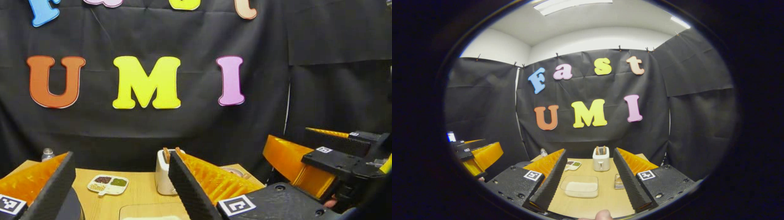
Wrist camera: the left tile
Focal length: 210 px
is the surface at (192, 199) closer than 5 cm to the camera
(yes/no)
no
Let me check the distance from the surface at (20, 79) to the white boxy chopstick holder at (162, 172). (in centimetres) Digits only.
83.5
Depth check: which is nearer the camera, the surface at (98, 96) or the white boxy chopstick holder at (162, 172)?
white boxy chopstick holder at (162, 172)
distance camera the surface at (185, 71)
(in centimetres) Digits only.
98.9
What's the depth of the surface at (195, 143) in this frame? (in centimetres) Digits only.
106.7
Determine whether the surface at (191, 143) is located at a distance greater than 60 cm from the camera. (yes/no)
yes
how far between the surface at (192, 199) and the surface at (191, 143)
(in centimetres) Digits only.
96.5
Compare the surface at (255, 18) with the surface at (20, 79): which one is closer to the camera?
surface at (20, 79)
